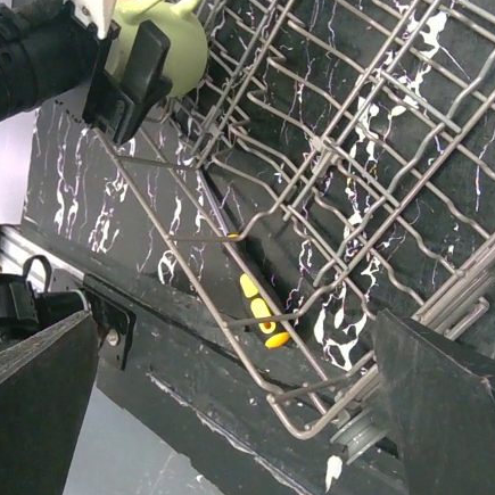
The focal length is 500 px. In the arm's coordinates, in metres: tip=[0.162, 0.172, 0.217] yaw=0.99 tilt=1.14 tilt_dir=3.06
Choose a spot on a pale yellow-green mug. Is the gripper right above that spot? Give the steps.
Pale yellow-green mug: pixel (173, 17)
Spot straight below the gripper: (472, 295)
Error right in the picture: about -0.219 m
Error up in the picture: about 0.235 m
Picture right, in the arm's axes = (cos(yaw), sin(yaw)) = (cos(0.99), sin(0.99)) = (0.549, 0.836)
Picture up, in the arm's axes = (-sin(yaw), cos(yaw)) = (-0.836, 0.549)
Move = error right * picture right + error up * picture up = -0.219 * (0.549, 0.836) + 0.235 * (-0.836, 0.549) = (-0.317, -0.054) m
Target = tip + move = (0.162, 0.172) + (-0.317, -0.054) = (-0.155, 0.118) m
Length of the move = sqrt((-0.317)^2 + (-0.054)^2) = 0.322 m
Lined up (within 0.02 m)? 0.322 >= 0.02, so no
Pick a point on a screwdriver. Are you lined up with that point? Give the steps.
Screwdriver: pixel (254, 293)
Spot straight below the gripper: (472, 295)
Error right in the picture: about -0.156 m
Error up in the picture: about 0.001 m
Picture right, in the arm's axes = (cos(yaw), sin(yaw)) = (cos(0.99), sin(0.99)) = (0.549, 0.836)
Picture up, in the arm's axes = (-sin(yaw), cos(yaw)) = (-0.836, 0.549)
Move = error right * picture right + error up * picture up = -0.156 * (0.549, 0.836) + 0.001 * (-0.836, 0.549) = (-0.086, -0.130) m
Target = tip + move = (0.162, 0.172) + (-0.086, -0.130) = (0.076, 0.042) m
Length of the move = sqrt((-0.086)^2 + (-0.130)^2) = 0.156 m
Lined up (within 0.02 m)? 0.156 >= 0.02, so no
